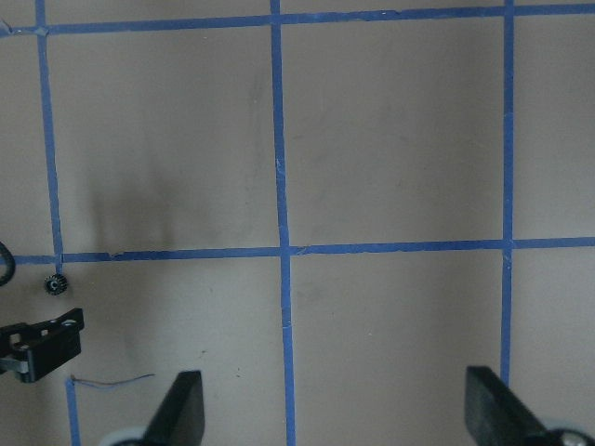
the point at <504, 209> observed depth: 458 mm.
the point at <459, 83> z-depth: 445 mm.
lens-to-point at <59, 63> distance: 450 mm.
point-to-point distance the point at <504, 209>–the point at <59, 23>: 504 mm.
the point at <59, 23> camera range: 445 mm.
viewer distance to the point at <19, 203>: 466 mm.
